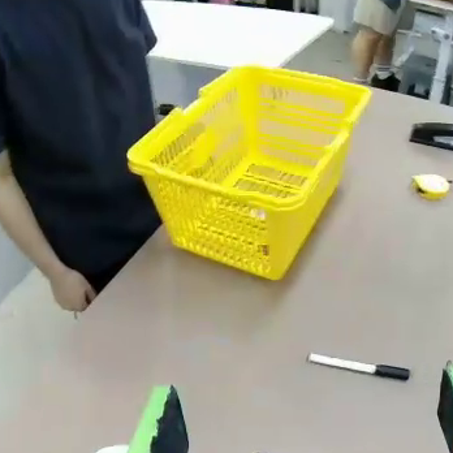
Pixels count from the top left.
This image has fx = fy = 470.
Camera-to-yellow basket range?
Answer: 91.3 cm
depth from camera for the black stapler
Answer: 96.6 cm
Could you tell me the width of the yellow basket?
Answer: 31.1 cm
